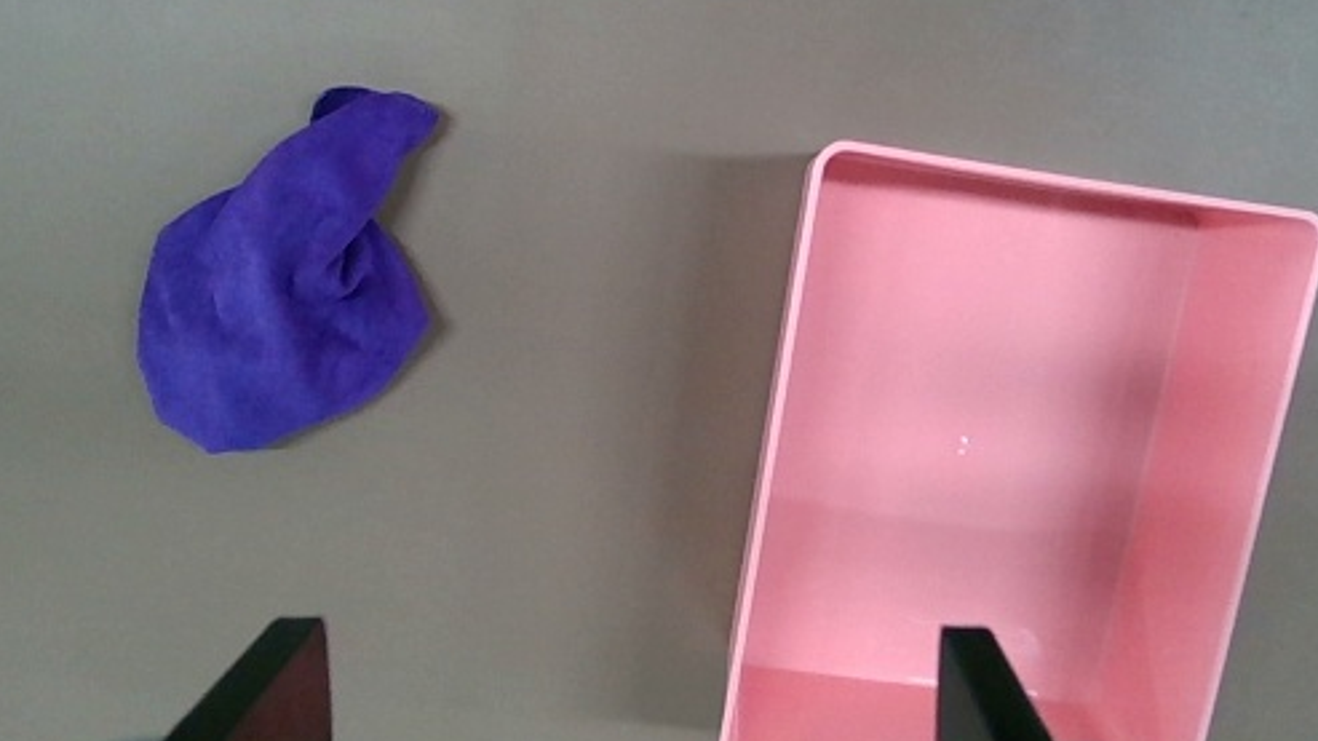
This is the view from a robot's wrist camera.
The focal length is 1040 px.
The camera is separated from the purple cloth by 20.8 inches.
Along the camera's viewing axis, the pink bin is 20.3 inches out.
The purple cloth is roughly 5.4 inches across.
